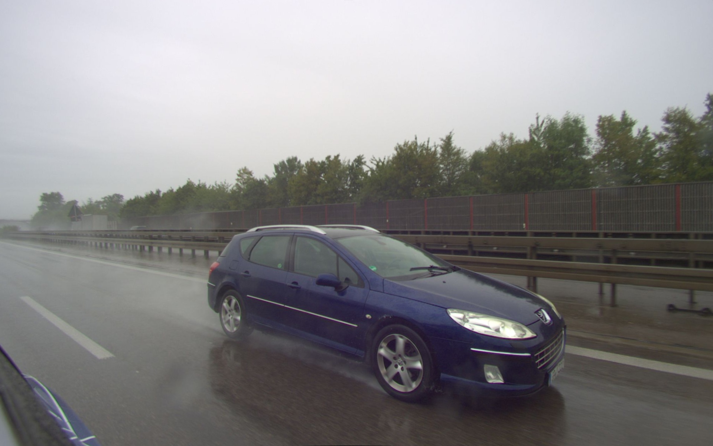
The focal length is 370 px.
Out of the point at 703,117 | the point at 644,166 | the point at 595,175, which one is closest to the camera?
the point at 703,117

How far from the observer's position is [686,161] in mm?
21388

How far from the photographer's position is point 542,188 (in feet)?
102

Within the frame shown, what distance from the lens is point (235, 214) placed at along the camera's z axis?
51061mm

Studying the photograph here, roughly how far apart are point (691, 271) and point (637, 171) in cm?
2355

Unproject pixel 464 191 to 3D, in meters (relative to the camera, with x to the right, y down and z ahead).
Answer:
(9.12, -2.34, 29.82)

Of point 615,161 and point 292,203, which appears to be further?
point 292,203

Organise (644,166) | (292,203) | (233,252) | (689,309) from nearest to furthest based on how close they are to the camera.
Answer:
(233,252)
(689,309)
(644,166)
(292,203)

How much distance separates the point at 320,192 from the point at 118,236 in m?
20.9

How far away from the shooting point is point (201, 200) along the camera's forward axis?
61.6 metres

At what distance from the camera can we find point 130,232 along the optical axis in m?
25.0

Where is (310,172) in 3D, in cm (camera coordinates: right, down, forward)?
(-485, -568, 4413)

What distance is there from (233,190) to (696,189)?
58.0m

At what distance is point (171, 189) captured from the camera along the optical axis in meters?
70.5

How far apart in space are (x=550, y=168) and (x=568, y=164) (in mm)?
1140

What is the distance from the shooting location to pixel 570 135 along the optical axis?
26.4m

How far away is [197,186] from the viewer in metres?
65.8

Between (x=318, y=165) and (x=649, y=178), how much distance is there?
106ft

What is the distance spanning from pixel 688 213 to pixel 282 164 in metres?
38.5

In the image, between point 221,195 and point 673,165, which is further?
point 221,195

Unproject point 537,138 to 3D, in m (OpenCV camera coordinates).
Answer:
(14.94, -6.52, 29.68)

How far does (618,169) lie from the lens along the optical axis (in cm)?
2597
